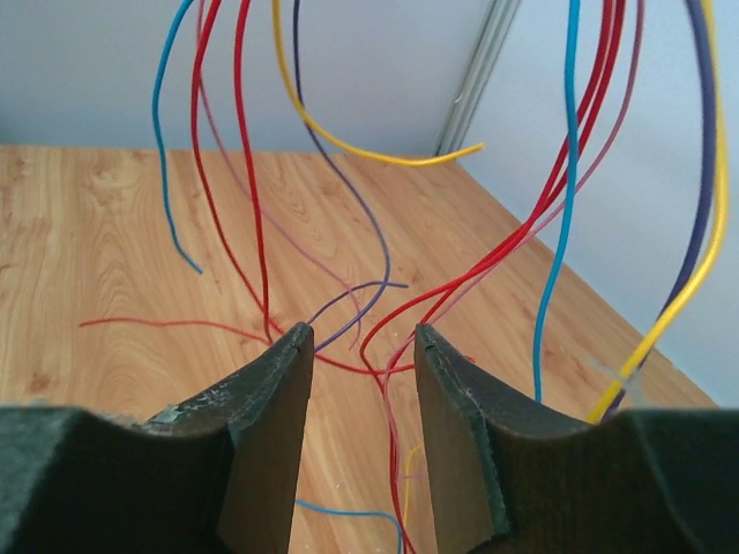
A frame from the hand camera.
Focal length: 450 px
Input: How far away from the viewer does the surface at 398,461 sit (inches)? Answer in a sentence.
Output: I'd estimate 12.9 inches.
Input: Need depth of the surface at 393,79 from the camera. (Unit: inches) Tell me briefly.
Output: Estimated at 27.6 inches.
Input: Seen from the camera, which is farther off, the surface at 303,537 or the surface at 499,367? Answer in a sentence.
Output: The surface at 499,367 is deeper.
